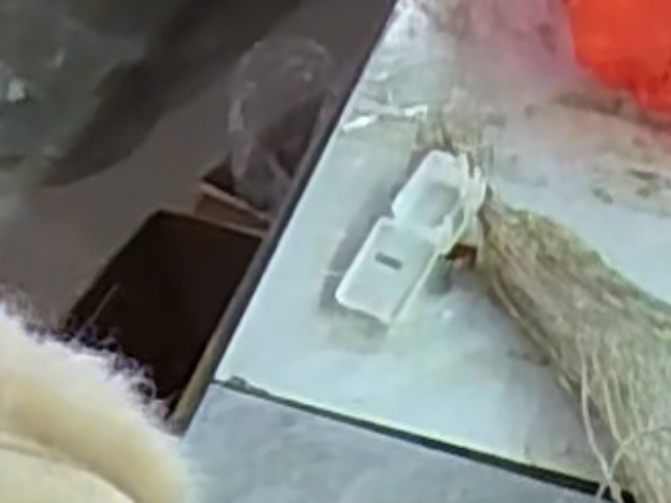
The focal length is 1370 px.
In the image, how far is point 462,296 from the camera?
375 millimetres

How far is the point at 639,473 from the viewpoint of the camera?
30.7 cm

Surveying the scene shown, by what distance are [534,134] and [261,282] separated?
0.442 feet

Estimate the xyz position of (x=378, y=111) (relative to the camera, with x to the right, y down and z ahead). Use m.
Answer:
(0.014, -0.046, 0.454)

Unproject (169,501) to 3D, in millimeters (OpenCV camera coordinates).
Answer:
(-24, 37, 199)

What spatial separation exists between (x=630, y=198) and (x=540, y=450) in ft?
0.409

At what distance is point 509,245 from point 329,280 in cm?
5.1

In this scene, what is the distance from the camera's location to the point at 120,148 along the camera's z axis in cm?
162.1

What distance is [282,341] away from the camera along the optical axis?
0.353m

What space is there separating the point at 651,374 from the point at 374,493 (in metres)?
0.075

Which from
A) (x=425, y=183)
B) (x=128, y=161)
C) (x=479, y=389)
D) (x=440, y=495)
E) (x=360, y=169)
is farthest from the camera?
(x=128, y=161)

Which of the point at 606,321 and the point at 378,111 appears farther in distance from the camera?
the point at 378,111

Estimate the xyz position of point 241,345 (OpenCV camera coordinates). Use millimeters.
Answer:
(-24, 24, 346)

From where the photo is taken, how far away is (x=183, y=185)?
154.8 cm

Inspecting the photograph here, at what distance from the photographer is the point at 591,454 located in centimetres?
32.6

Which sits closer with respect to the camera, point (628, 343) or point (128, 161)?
point (628, 343)

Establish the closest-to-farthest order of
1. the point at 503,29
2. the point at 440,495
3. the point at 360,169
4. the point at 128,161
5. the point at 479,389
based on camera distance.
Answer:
the point at 440,495, the point at 479,389, the point at 360,169, the point at 503,29, the point at 128,161

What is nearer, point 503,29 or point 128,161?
point 503,29

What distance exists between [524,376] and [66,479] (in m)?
0.193

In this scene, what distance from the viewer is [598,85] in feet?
1.562

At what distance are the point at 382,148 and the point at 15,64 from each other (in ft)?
4.522

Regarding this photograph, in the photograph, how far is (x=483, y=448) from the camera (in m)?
0.331

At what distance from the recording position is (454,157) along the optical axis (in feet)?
1.278
